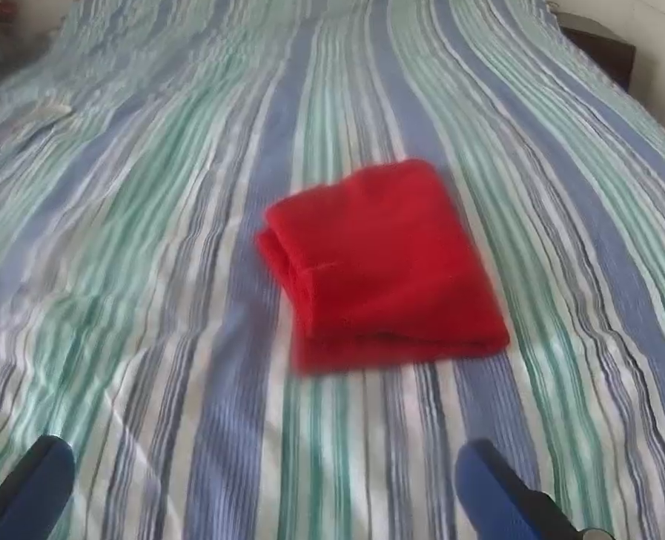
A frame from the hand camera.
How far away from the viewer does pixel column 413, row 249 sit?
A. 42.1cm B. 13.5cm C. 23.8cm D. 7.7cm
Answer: A. 42.1cm
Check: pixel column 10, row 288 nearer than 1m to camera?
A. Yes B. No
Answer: A. Yes
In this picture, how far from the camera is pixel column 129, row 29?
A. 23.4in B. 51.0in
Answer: B. 51.0in
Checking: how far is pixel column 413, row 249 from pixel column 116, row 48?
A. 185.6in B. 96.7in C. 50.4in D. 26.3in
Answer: C. 50.4in
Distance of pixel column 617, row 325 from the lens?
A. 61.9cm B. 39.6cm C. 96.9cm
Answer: B. 39.6cm
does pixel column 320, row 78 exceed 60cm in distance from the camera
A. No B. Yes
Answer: B. Yes
